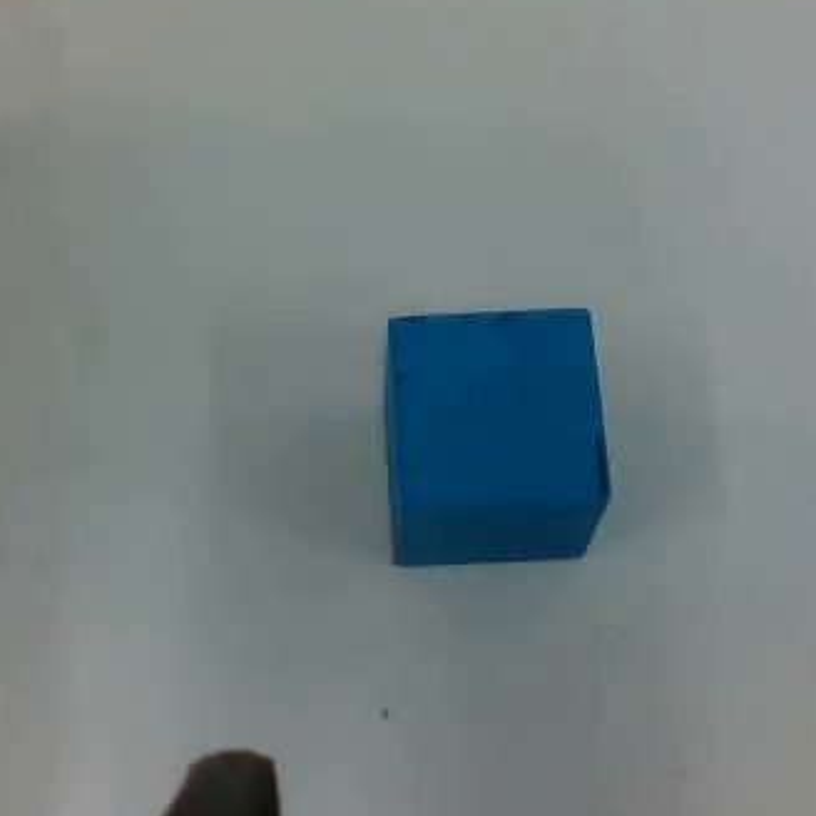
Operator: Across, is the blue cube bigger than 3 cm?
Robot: Yes.
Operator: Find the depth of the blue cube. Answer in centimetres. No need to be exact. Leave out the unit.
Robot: 35
